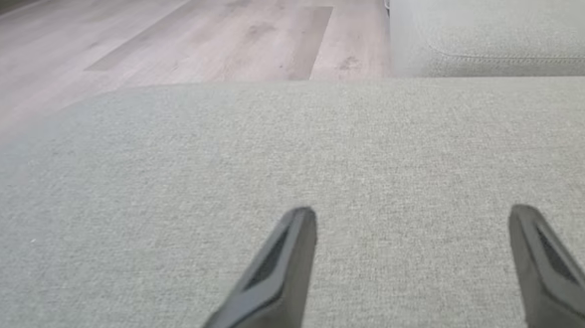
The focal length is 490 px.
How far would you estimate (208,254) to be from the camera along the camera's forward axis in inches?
9.61

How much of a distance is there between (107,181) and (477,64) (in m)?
0.474

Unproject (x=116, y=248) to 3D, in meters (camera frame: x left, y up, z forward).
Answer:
(0.084, -0.042, 0.261)

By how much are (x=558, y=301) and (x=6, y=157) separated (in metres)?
0.403

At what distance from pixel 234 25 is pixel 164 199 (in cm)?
195.3

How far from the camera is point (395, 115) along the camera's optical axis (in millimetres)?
354

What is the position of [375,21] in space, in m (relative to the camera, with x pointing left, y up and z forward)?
(-0.353, 0.612, 2.072)

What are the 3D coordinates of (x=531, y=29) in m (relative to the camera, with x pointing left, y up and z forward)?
(-0.332, 0.193, 0.634)

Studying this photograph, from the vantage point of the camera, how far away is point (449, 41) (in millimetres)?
654

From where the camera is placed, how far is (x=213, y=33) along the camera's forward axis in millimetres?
2049

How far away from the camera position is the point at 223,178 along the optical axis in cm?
30.2

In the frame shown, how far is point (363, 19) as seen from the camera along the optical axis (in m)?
2.109

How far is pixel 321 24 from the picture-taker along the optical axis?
2.086 m

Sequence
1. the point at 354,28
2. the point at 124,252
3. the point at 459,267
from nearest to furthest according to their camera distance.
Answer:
the point at 459,267 < the point at 124,252 < the point at 354,28

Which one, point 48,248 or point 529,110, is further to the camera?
point 529,110

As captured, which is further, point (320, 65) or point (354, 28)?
point (354, 28)

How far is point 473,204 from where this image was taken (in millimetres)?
245

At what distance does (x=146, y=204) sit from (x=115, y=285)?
0.207 feet

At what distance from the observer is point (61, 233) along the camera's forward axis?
282mm

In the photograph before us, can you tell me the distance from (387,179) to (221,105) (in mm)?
188

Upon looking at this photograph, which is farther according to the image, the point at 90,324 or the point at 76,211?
the point at 76,211

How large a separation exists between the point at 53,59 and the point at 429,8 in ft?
4.819

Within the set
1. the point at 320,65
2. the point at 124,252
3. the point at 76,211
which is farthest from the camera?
the point at 320,65
